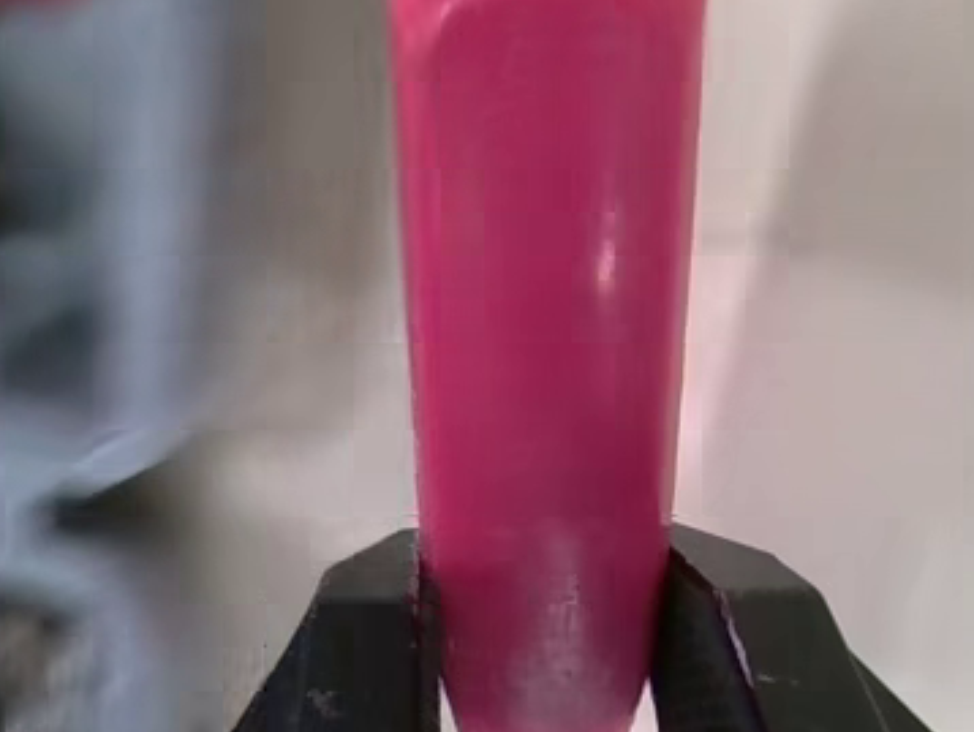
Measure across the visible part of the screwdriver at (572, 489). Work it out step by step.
True size ≈ 2.0 cm
Opposite edges: (420, 481), (670, 495)
Apparent size = √((670 − 420)² + (495 − 481)²) = 250 px
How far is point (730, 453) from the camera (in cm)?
11.1
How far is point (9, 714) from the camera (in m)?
0.14
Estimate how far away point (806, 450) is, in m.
0.11
